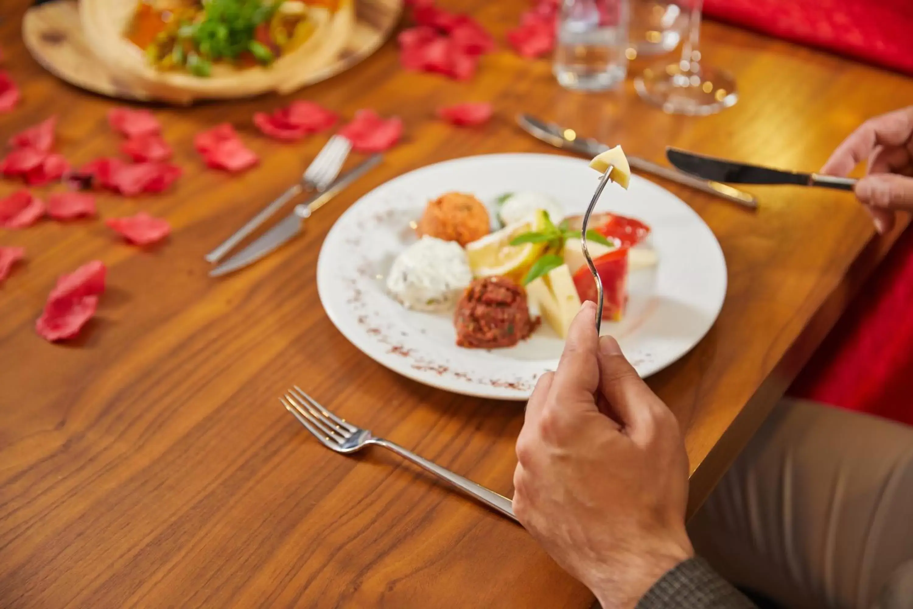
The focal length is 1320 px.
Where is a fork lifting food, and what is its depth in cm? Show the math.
Position in the image: (609, 174)
Edge pixels: (596, 332), (611, 148)
Size in pixels = sqrt((611 - 596)^2 + (332 - 148)^2) = 185 px
Physical size ≈ 10.2 cm
Distance from the camera = focal length * physical size / size in pixels = 1320 * 10.2 / 185 = 72.8 cm
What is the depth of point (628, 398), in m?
0.719
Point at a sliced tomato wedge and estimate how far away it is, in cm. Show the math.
Position in the image: (614, 227)
Edge pixels: (567, 218), (648, 234)
Size in pixels = sqrt((648 - 567)^2 + (234 - 218)^2) = 83 px
Physical size ≈ 5.7 cm
Distance from the camera = focal length * physical size / size in pixels = 1320 * 5.7 / 83 = 90.7 cm
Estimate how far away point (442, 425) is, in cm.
81.4
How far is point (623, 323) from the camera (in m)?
0.864
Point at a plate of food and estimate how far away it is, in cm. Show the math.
Position in the image: (514, 271)
Edge pixels: (317, 277), (725, 266)
Size in pixels = sqrt((725 - 317)^2 + (277 - 266)^2) = 408 px
Physical size ≈ 27.1 cm
Distance from the camera = focal length * physical size / size in pixels = 1320 * 27.1 / 408 = 87.7 cm
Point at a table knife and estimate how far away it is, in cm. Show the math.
Position in the image: (635, 162)
Edge pixels: (517, 121), (756, 204)
Size in pixels = sqrt((756 - 517)^2 + (204 - 121)^2) = 253 px
Physical size ≈ 19.8 cm
Distance from the camera = focal length * physical size / size in pixels = 1320 * 19.8 / 253 = 103.3 cm
